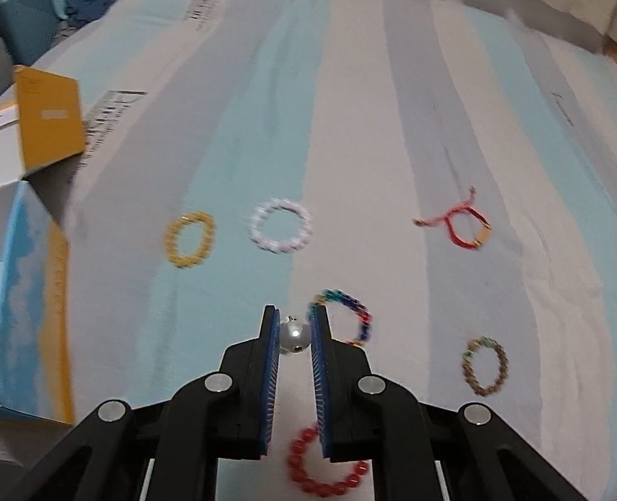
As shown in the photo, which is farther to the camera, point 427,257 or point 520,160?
point 520,160

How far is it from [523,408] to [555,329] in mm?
112

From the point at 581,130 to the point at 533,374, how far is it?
66.4 centimetres

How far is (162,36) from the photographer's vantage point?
69.7 centimetres

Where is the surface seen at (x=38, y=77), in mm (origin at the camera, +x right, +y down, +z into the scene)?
(-316, -199, 269)

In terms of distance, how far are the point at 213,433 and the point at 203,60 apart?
739 mm

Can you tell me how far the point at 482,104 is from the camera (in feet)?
1.950

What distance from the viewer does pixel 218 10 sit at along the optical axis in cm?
76.3

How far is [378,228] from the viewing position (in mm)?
397

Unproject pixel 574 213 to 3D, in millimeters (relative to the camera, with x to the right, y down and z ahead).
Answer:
(442, -54, 441)

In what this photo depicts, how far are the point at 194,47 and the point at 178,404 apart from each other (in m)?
0.811

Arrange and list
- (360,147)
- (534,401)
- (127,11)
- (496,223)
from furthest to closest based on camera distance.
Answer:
(127,11) → (360,147) → (496,223) → (534,401)

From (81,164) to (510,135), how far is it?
0.747 metres

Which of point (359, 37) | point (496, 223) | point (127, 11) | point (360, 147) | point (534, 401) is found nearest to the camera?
point (534, 401)

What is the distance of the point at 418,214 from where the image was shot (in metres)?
0.413

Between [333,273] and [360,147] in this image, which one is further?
[360,147]

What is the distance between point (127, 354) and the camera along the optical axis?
0.979 ft

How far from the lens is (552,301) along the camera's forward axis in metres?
0.354

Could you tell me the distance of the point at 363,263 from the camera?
37.0 centimetres

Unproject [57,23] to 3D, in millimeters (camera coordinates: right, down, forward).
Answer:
(-858, -765, 739)

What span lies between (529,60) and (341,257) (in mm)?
912

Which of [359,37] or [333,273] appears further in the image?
[359,37]

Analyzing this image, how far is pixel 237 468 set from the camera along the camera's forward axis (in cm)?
25.5
